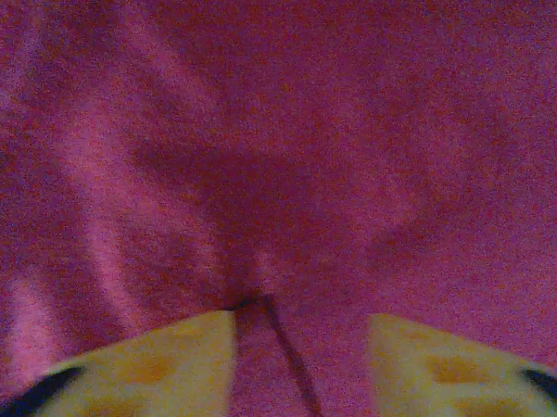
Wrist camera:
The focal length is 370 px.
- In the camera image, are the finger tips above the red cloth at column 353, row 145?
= no
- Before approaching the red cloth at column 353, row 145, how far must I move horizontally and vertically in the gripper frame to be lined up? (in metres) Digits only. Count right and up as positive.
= (0.013, 0.043)
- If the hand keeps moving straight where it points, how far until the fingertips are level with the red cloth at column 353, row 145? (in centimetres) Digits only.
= 1.8
